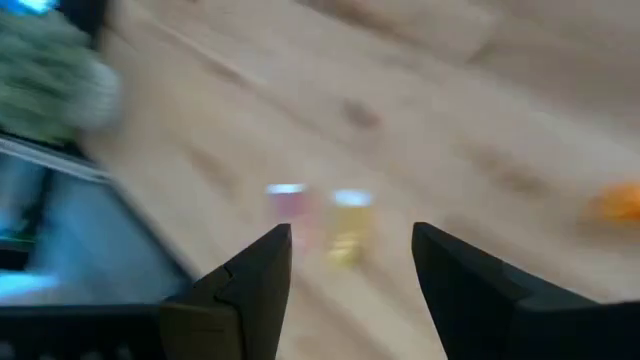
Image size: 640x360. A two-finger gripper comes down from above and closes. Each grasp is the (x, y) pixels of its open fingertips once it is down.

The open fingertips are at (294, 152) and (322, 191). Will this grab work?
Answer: No

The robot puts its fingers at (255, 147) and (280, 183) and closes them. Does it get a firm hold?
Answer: No

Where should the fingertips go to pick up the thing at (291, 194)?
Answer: [[278, 179], [294, 208]]

